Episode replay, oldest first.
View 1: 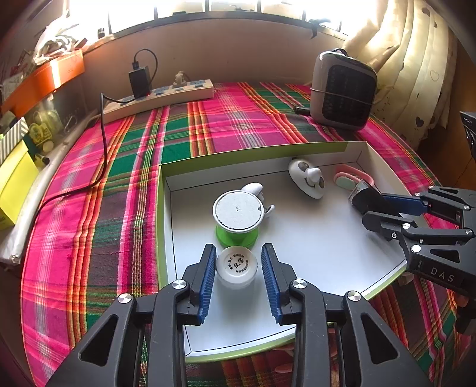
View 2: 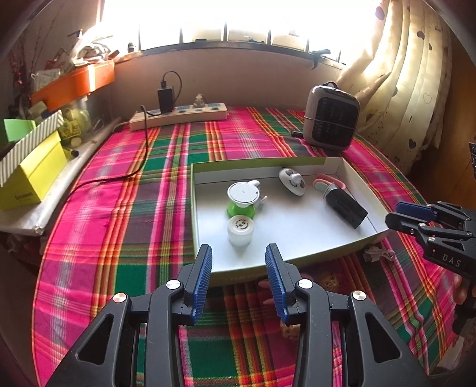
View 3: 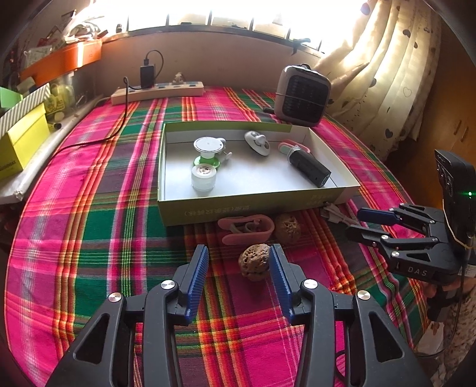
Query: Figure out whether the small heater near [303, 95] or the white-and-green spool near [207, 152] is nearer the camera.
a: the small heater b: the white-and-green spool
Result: b
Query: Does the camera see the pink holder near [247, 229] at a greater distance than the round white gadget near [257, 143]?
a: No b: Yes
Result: a
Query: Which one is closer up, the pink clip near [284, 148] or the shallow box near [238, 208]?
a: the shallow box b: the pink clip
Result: a
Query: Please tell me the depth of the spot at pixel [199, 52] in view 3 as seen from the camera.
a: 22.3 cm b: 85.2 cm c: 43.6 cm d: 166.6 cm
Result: c
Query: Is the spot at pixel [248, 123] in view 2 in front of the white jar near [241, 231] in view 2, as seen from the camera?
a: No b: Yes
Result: a
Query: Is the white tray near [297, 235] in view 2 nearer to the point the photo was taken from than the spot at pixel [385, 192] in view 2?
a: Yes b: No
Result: a
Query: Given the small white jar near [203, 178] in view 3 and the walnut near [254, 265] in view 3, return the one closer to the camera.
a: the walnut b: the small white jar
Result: a
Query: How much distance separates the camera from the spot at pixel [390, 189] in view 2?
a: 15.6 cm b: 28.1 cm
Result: b
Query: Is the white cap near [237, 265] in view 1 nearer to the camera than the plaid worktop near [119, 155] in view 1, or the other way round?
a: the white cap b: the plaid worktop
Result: a
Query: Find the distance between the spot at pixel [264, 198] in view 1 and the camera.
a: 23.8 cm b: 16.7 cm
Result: b
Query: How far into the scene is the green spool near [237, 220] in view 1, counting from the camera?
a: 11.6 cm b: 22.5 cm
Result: a
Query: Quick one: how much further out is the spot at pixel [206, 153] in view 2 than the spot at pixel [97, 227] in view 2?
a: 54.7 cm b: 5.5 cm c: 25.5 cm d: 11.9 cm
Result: d
